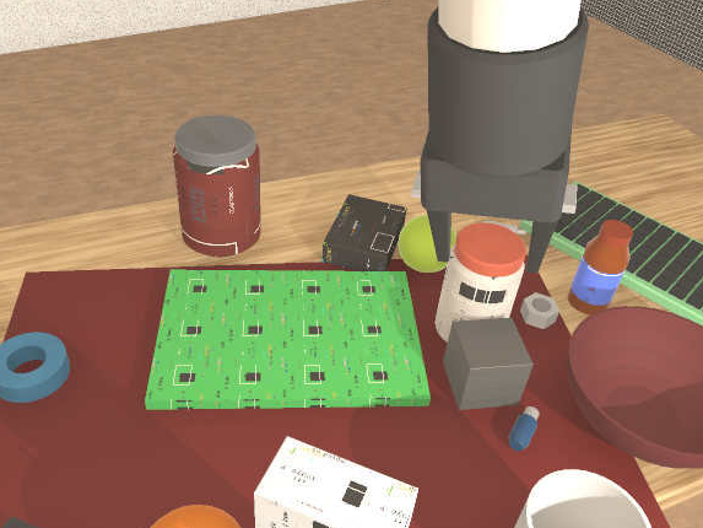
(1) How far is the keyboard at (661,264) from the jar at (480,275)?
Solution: 287 mm or so.
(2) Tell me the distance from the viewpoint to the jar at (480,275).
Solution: That's 600 mm.
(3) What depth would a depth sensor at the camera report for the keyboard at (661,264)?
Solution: That's 765 mm.
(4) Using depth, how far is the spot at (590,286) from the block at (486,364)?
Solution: Somewhere around 186 mm.
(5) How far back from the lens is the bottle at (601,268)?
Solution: Maybe 678 mm.
